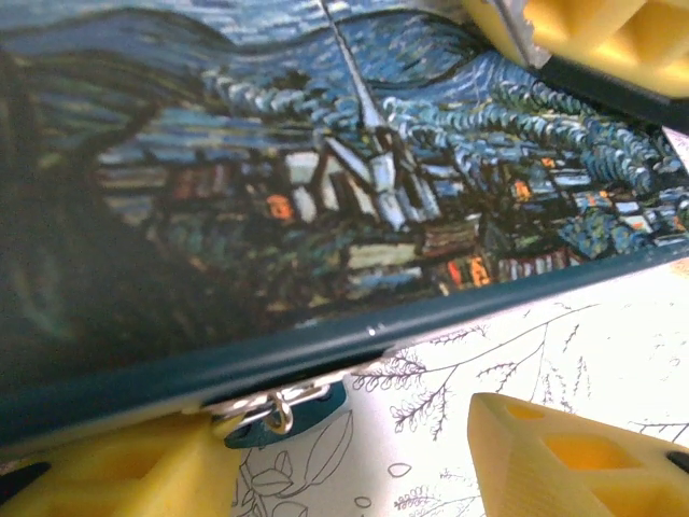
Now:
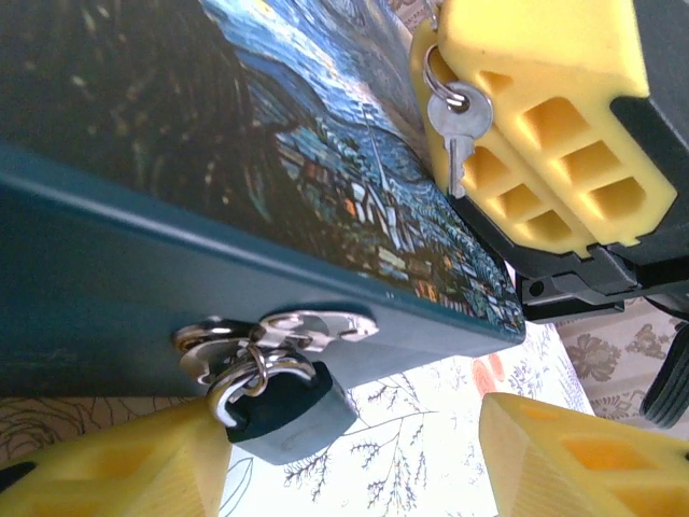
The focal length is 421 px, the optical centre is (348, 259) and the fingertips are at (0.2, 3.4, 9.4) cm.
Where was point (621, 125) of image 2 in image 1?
out of view
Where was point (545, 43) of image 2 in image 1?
out of view
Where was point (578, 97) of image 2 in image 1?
out of view
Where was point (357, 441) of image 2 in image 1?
[485, 364]
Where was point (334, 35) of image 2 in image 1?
out of view
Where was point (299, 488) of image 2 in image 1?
[415, 430]
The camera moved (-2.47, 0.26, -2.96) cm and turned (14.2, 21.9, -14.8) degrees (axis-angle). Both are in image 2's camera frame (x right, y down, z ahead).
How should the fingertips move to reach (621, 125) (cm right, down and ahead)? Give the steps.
Match in image 1: out of view, so can't triangulate
Depth by eye ≈ 7.6 cm
Right of the camera = (x - centre x) * depth / focal length = (621 - 348) * 7.6 / 421 = 4.9 cm
Down from the camera = (y - centre y) * depth / focal length = (125 - 259) * 7.6 / 421 = -2.4 cm
Offset = (right, down, depth) - fingertips = (4.9, -2.4, 7.6) - (0.2, 3.4, 9.4) = (4.7, -5.8, -1.8) cm
Between the fingers? no
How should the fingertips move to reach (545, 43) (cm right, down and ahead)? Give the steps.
Match in image 1: out of view, so can't triangulate
Depth by eye ≈ 7.5 cm
Right of the camera = (x - centre x) * depth / focal length = (545 - 348) * 7.5 / 421 = 3.5 cm
Down from the camera = (y - centre y) * depth / focal length = (43 - 259) * 7.5 / 421 = -3.8 cm
Offset = (right, down, depth) - fingertips = (3.5, -3.8, 7.5) - (0.2, 3.4, 9.4) = (3.3, -7.2, -1.9) cm
Between the fingers? no
